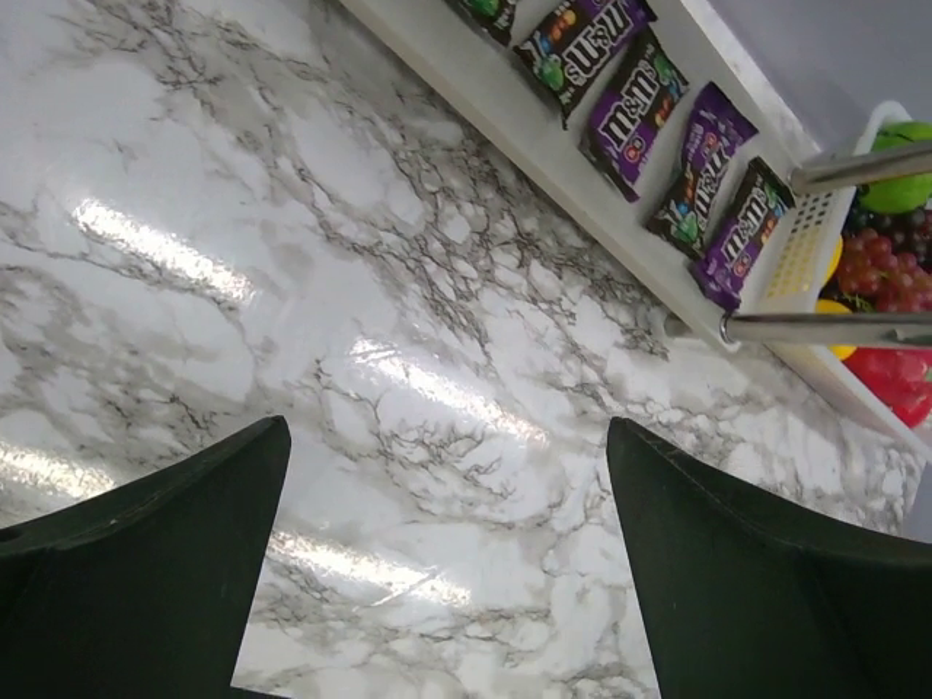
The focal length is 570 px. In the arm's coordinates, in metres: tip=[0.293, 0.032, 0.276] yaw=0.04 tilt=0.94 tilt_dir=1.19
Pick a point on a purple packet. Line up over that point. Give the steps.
Purple packet: pixel (632, 109)
Going straight down, the gripper lands at: (268, 371)
Offset right in the image ≈ 0.240 m
Offset up in the image ≈ 0.186 m
Image right, in the arm's axes = (cos(yaw), sin(yaw)) = (cos(0.04), sin(0.04)) = (0.999, 0.040)
Image up, in the arm's axes = (-sin(yaw), cos(yaw)) = (-0.040, 0.999)
Move = offset right × image right + offset up × image up = 0.240 × (0.999, 0.040) + 0.186 × (-0.040, 0.999) = (0.232, 0.195) m
Target = tip + move = (0.293, 0.032) + (0.232, 0.195) = (0.525, 0.227) m
Distance to move = √(0.232² + 0.195²) = 0.303 m
Lined up to begin with (within 0.02 m)? 0.303 ≥ 0.02, so no
